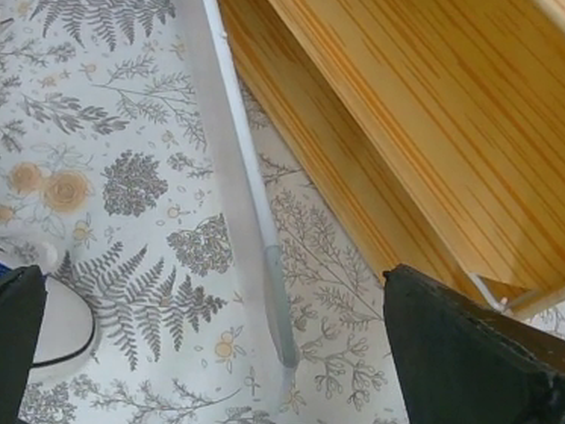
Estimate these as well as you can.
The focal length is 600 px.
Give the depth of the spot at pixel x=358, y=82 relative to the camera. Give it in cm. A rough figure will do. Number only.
37

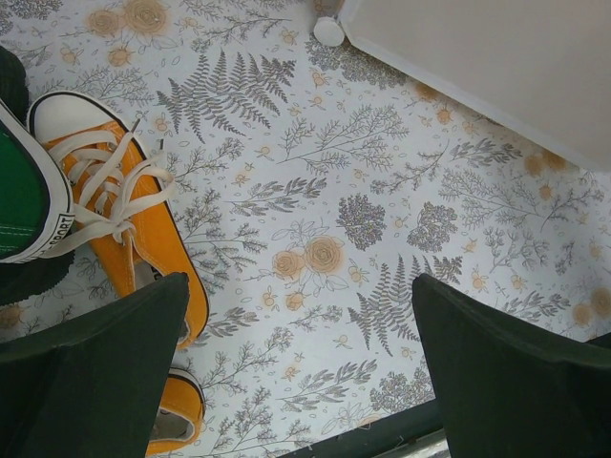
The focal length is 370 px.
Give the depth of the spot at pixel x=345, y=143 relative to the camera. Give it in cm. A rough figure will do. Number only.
42

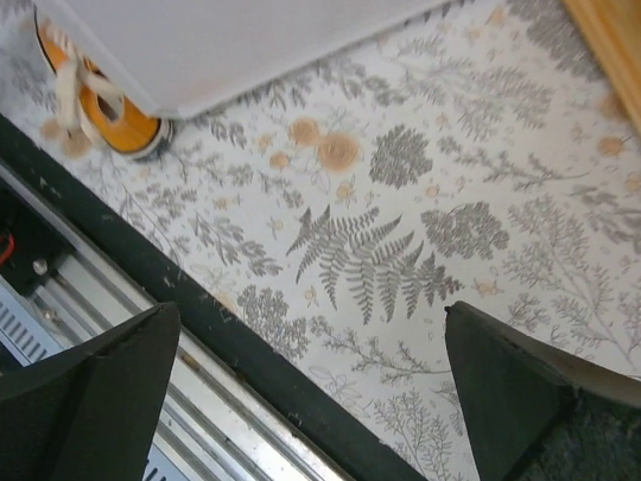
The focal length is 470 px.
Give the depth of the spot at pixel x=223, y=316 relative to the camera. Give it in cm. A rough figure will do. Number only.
44

